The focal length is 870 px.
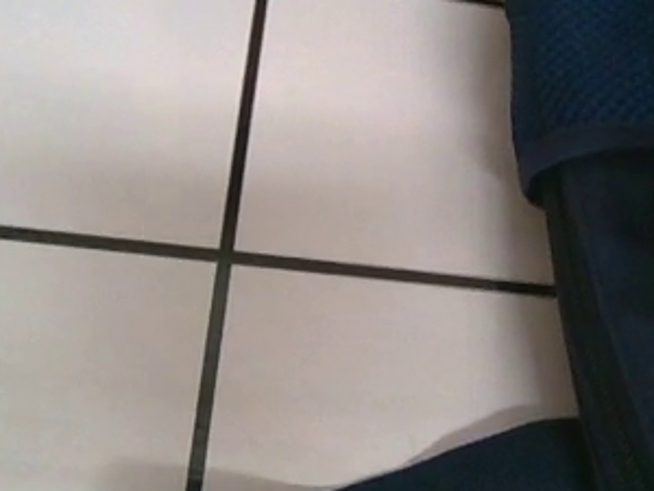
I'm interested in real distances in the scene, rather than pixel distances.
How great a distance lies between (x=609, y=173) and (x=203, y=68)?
0.397 ft

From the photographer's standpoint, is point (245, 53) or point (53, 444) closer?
point (53, 444)

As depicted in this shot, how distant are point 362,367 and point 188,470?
50 mm

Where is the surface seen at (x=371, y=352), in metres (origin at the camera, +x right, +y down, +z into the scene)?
(0.012, 0.028, 0.227)

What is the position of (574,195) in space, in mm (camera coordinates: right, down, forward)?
(62, -13, 212)

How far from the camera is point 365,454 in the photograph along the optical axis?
0.707 ft

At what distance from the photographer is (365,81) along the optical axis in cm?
26.1

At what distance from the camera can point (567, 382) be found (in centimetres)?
22.8

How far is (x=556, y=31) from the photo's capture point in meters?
0.227

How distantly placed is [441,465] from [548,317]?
53 mm

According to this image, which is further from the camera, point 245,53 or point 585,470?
point 245,53

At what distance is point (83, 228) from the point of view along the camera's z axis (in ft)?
0.767

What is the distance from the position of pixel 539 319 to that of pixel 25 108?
153mm

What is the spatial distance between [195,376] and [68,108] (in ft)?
0.280

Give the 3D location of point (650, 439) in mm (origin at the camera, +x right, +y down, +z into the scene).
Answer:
(73, 44, 189)

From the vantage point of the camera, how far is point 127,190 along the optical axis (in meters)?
0.239

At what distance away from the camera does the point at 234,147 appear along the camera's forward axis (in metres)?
0.248

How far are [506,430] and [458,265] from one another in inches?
1.89

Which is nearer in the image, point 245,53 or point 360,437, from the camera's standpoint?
point 360,437

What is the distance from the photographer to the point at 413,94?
0.261m

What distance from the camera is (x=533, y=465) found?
214mm
